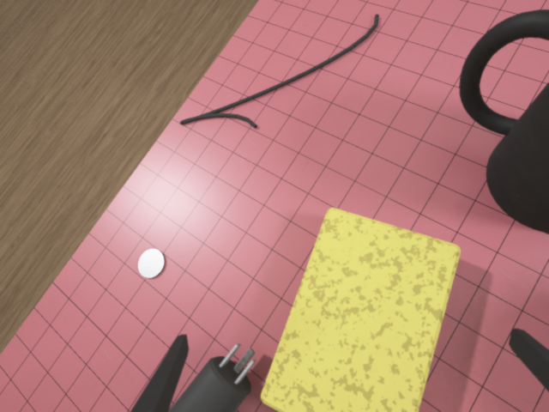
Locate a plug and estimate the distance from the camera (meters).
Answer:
(218,385), 0.178 meters

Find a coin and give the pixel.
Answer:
[151,263]

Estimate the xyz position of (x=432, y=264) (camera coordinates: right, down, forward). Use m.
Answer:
(0.084, 0.031, 0.174)

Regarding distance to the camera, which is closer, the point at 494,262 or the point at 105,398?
the point at 494,262

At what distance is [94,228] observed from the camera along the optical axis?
0.269 m

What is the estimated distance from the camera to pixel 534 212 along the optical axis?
176 mm

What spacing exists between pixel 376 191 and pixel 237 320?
126 mm

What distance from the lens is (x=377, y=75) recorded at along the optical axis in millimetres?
247

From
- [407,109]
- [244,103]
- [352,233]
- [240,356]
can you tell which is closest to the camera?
[352,233]

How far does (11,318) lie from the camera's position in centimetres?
102.8

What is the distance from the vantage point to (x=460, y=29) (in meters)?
0.242

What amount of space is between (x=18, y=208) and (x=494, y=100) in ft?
4.622

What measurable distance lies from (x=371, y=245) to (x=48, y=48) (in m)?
1.711

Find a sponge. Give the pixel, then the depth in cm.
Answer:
[363,319], 17.4 cm

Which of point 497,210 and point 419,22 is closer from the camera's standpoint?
point 497,210

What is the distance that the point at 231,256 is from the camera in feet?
0.764

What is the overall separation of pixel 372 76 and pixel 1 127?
1.588m

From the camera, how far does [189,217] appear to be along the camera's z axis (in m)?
0.250

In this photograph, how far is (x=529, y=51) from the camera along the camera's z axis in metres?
0.224

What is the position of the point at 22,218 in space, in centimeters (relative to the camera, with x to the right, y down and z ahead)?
(-87.1, 4.3, 113.9)
